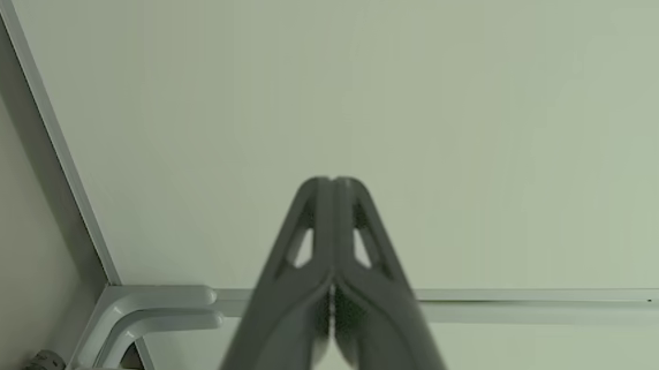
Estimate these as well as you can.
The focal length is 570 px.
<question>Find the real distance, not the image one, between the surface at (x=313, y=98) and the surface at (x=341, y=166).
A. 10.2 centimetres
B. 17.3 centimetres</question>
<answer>A</answer>
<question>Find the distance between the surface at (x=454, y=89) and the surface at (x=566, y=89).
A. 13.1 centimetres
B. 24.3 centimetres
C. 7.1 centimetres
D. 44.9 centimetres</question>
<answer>A</answer>
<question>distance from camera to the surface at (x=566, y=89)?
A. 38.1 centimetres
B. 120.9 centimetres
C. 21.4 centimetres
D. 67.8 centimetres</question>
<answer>D</answer>
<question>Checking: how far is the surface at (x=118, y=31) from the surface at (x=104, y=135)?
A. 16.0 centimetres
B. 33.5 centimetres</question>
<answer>A</answer>
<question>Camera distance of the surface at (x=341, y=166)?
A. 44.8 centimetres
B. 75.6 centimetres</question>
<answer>B</answer>
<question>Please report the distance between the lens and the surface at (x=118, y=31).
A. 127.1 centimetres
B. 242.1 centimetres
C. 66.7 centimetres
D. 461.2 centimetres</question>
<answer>C</answer>
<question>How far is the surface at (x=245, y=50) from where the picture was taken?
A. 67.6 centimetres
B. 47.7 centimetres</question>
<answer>A</answer>
